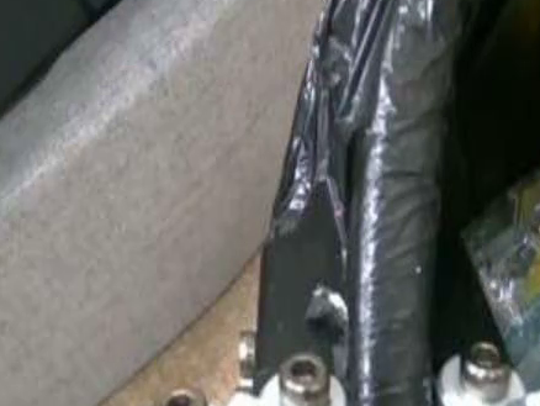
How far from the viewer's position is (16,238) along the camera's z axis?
1.001 feet

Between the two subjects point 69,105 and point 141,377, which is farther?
point 141,377

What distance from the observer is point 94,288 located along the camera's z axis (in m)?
0.357

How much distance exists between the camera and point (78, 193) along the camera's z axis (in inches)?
12.40

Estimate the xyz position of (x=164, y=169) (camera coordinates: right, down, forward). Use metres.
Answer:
(-0.062, -0.014, 0.350)

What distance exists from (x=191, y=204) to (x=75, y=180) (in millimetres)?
86

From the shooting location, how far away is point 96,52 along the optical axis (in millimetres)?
316

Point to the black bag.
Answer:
(385, 193)

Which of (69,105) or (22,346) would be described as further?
(22,346)

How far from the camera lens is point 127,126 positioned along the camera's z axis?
31.8cm

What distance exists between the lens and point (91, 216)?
33.0cm

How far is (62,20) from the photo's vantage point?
12.05 inches

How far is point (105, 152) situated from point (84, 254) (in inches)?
2.04

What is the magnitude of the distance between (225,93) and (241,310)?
0.135 metres

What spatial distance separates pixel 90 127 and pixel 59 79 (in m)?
0.026

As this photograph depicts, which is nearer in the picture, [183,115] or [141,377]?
[183,115]

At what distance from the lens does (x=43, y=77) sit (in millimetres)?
310

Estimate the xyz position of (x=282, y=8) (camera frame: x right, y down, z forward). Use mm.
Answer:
(8, -90, 373)
